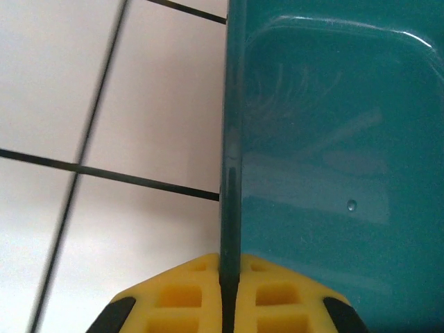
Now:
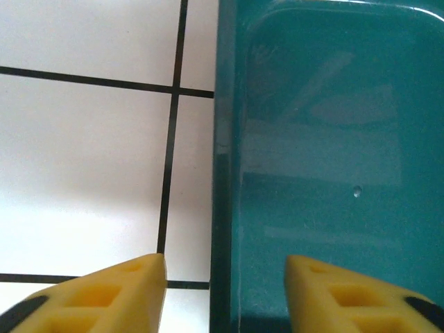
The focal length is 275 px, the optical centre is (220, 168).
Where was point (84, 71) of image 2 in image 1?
[186, 180]
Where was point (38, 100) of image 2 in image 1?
[138, 207]
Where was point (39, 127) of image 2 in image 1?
[136, 236]
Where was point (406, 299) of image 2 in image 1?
on the gripper
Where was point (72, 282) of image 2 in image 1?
on the gripper
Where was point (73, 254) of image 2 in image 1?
out of view
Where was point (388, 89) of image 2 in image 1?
out of view
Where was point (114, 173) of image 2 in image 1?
hidden
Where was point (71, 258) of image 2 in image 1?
out of view
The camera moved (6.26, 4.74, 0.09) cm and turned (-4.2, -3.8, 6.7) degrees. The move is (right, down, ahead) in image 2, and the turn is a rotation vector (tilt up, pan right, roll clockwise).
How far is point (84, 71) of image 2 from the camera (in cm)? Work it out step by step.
Match in image 1: (186, 180)
Lens distortion: small
With the camera's turn undone = (186, 180) rotated by (4.2, 3.8, -6.7) degrees = (205, 163)
Shift in x = 205 - 84 = 121 px
Pixels from centre = 205 - 220 = -15 px
Depth = (focal length * move right - pixels from centre * move ahead) / shift = (275 * 6.26 - (-15) * 0.09) / 121 = (1721.5 - (-1.35)) / 121 = 1722.85 / 121 = 14.2 cm
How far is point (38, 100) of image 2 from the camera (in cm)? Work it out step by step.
Match in image 1: (138, 207)
Lens distortion: small
With the camera's turn undone = (138, 207) rotated by (4.2, 3.8, -6.7) degrees = (162, 194)
Shift in x = 162 - 38 = 124 px
Pixels from centre = 162 - 220 = -58 px
Depth = (focal length * move right - pixels from centre * move ahead) / shift = (275 * 6.26 - (-58) * 0.09) / 124 = (1721.5 - (-5.22)) / 124 = 1726.72 / 124 = 13.9 cm
